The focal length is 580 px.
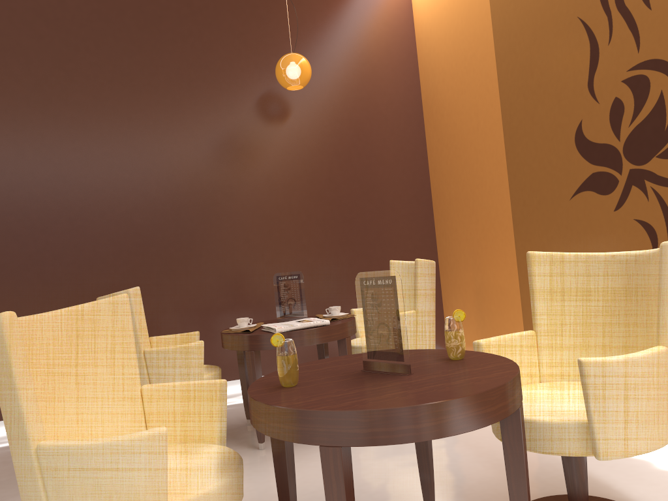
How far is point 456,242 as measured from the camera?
16.6ft

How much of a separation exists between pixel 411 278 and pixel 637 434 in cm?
261

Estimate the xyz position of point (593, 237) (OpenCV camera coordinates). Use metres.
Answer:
(1.43, -0.07, 3.18)

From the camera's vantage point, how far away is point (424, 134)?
18.2 feet

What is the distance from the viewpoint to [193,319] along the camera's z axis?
498cm

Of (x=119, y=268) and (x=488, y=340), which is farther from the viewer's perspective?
(x=119, y=268)

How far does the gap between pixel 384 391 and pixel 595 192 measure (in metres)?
2.07

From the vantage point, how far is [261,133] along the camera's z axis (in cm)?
522

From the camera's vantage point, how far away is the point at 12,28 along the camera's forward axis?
4.57 meters

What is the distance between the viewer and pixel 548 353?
2.46m

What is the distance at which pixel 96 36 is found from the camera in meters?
4.83

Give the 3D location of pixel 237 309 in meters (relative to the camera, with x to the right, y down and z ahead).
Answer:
(-0.85, 0.52, 5.10)

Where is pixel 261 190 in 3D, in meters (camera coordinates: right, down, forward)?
(-0.65, -0.54, 5.21)

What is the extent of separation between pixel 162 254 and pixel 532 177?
3.04 m

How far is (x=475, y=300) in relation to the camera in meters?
4.79

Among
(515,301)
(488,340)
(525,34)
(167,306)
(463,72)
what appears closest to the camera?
(488,340)

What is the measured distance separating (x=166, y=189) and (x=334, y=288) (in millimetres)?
1733

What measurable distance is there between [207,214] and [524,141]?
270cm

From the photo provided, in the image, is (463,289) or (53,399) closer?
(53,399)

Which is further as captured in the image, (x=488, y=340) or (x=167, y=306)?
(x=167, y=306)

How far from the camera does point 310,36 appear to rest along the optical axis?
5.37 metres

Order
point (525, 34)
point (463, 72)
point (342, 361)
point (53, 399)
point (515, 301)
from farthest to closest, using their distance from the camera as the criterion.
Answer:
1. point (463, 72)
2. point (515, 301)
3. point (525, 34)
4. point (342, 361)
5. point (53, 399)

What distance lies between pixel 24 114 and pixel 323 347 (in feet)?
9.84
